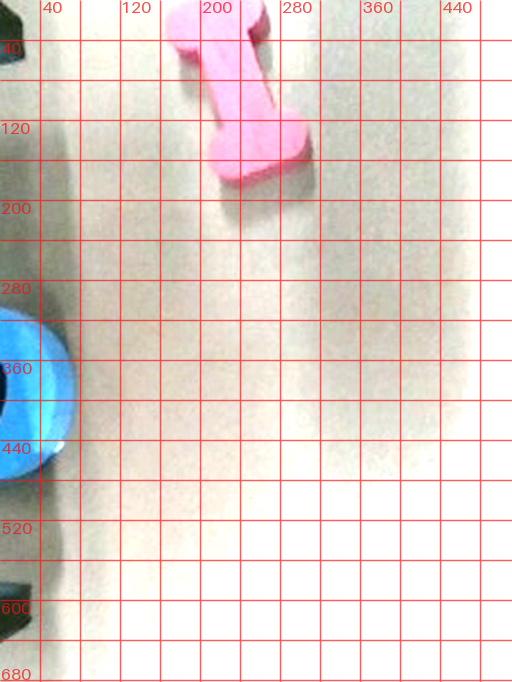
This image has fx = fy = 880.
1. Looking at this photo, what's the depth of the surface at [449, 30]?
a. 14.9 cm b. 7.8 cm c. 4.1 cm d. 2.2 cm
a
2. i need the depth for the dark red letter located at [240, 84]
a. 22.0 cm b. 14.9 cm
b
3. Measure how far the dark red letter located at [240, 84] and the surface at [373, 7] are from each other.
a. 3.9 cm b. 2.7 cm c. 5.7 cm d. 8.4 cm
b
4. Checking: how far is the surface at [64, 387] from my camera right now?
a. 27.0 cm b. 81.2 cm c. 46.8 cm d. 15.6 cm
d
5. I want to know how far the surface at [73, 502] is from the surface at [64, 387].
2.1 cm
